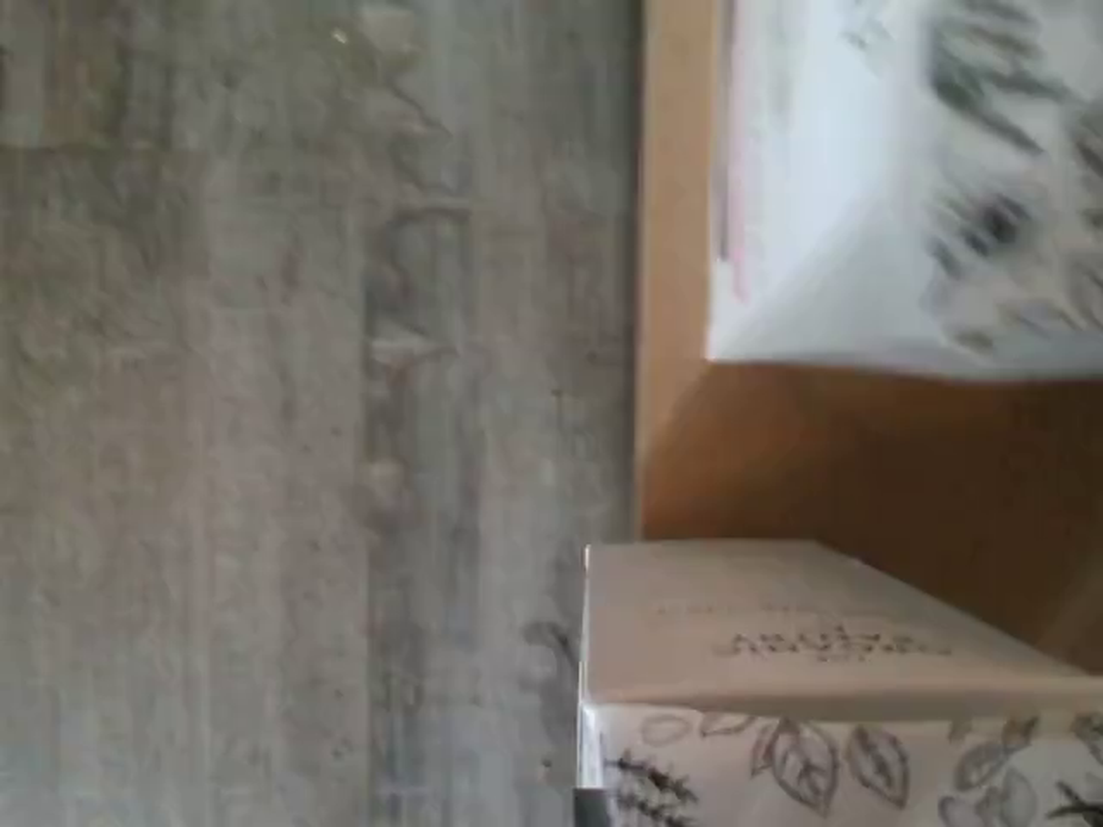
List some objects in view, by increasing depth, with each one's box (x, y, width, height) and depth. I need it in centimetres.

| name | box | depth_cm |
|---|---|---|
| white floral box | [707, 0, 396, 379] | 12.9 |
| brown cardboard box | [636, 0, 467, 668] | 30.4 |

